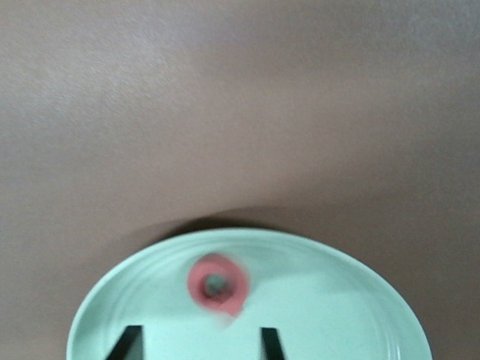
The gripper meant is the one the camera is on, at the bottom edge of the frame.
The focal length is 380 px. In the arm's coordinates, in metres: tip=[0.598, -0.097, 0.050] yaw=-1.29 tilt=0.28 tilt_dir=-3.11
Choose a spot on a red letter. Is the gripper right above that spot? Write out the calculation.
Red letter: at (219, 284)
Going straight down, the gripper lands at: (211, 299)
Error right in the image ~ 0.004 m
Error up in the image ~ 0.006 m
Image right, in the arm's axes = (cos(yaw), sin(yaw)) = (cos(-1.29), sin(-1.29)) = (0.277, -0.961)
Image up, in the arm's axes = (-sin(yaw), cos(yaw)) = (0.961, 0.277)
Move = error right * image right + error up * image up = 0.004 * (0.277, -0.961) + 0.006 * (0.961, 0.277) = (0.007, -0.002) m
Goal = tip + move = (0.598, -0.097) + (0.007, -0.002) = (0.605, -0.099) m
Length of the move = sqrt(0.007**2 + (-0.002)**2) = 0.007 m
Lined up (within 0.02 m)? 0.007 < 0.02, so yes
